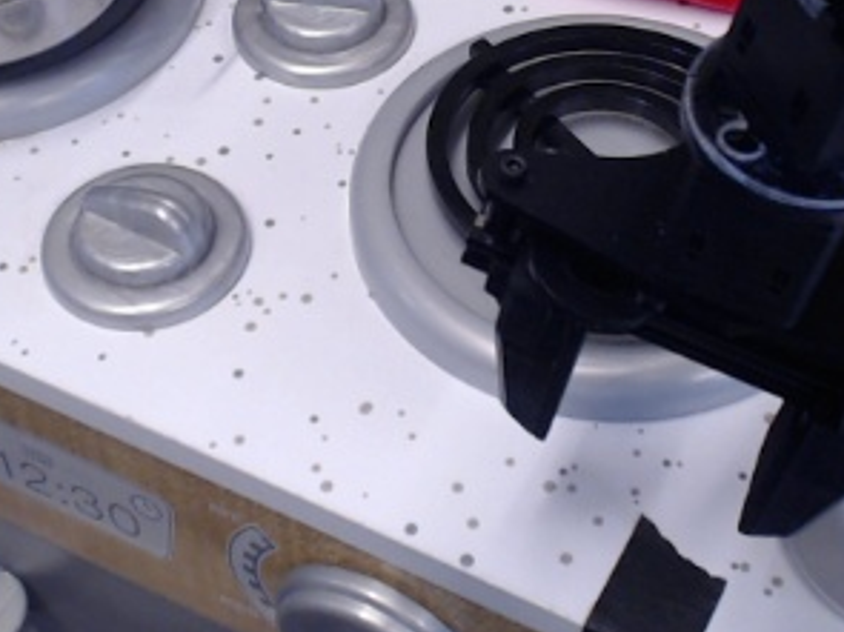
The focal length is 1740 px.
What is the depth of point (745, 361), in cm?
33.8
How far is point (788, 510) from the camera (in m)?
0.35
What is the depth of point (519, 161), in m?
0.34
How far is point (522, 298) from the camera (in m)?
0.34
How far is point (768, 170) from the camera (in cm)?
28.4
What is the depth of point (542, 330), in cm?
33.9
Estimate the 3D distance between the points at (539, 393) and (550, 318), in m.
0.03
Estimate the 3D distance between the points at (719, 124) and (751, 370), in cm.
7.1
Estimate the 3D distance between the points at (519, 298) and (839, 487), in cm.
7.3
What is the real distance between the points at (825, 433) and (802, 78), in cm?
8.9
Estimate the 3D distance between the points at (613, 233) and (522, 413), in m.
0.06
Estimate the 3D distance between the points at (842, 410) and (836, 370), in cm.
1.2
